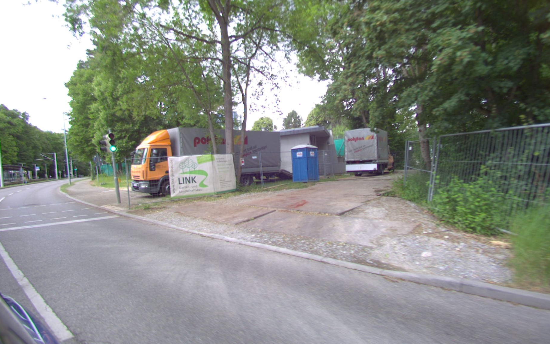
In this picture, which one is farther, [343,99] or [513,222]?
[343,99]

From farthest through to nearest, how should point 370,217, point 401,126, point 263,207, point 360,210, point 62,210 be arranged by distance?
point 401,126
point 62,210
point 263,207
point 360,210
point 370,217

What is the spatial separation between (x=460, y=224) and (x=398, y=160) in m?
26.3

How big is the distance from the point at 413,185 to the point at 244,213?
578cm

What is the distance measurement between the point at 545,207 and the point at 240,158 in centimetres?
1179

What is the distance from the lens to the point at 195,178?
1274cm

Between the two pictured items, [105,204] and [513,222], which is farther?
[105,204]

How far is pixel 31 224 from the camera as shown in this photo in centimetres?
895

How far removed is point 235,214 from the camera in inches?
340

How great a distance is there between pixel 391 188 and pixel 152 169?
475 inches

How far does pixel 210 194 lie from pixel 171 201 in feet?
5.28

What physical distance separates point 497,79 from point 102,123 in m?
33.2

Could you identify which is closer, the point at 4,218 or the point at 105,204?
the point at 4,218

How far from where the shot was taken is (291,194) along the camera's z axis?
453 inches

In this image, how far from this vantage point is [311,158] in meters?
17.5

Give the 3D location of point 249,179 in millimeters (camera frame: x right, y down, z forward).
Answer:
(-1577, 437, 18601)

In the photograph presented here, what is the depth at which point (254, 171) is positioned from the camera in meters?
18.7

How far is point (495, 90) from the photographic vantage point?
19.9 ft

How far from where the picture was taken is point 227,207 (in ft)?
32.5

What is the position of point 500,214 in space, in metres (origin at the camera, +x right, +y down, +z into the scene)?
(4.20, 0.78, 5.70)

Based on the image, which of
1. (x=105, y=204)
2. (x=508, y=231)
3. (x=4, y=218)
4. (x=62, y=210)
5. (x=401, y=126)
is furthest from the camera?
(x=401, y=126)

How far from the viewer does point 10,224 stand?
30.3 ft

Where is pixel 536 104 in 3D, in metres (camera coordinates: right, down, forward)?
(4.89, -1.22, 5.75)
